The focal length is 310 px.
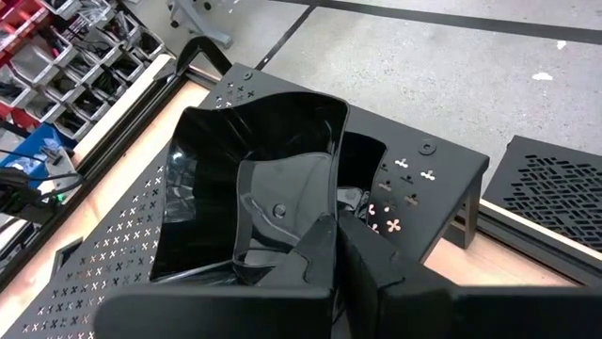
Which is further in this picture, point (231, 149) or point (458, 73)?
point (458, 73)

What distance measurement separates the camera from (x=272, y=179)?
0.501ft

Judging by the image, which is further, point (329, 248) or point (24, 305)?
point (24, 305)

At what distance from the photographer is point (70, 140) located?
1879 mm

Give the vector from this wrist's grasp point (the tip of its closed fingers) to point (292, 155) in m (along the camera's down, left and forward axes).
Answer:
(-0.026, 0.016, 0.043)

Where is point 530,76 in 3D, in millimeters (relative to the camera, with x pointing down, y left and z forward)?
(-397, -965, 1276)

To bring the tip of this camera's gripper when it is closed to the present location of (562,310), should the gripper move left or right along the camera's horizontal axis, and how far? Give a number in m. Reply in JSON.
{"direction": "right", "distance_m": 0.018}

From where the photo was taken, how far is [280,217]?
0.144 metres

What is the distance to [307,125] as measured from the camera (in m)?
0.145

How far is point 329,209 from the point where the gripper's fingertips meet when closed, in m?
0.021

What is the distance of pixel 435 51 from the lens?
60.77 inches

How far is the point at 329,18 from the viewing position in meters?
2.020

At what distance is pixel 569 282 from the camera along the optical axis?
0.234 meters

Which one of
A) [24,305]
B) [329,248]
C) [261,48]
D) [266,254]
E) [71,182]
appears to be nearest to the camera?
[329,248]

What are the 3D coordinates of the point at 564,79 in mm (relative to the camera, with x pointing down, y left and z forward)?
(-367, -1053, 1214)

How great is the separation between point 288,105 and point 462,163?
93 millimetres

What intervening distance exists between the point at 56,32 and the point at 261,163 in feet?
7.074

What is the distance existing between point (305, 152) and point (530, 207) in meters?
0.530

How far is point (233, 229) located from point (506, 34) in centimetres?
174.7

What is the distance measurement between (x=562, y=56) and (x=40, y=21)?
2.522 metres

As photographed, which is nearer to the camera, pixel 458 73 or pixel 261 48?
pixel 458 73

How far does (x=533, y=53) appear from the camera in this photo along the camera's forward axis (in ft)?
4.344

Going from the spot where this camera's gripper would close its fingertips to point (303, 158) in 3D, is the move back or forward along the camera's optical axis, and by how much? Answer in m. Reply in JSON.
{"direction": "forward", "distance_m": 0.039}

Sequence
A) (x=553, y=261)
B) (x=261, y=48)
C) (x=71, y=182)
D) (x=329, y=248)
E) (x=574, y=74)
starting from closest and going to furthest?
(x=329, y=248) → (x=553, y=261) → (x=71, y=182) → (x=574, y=74) → (x=261, y=48)

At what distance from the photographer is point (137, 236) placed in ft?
0.767

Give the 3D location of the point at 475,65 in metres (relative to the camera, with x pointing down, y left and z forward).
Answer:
(-0.490, -0.804, 1.409)
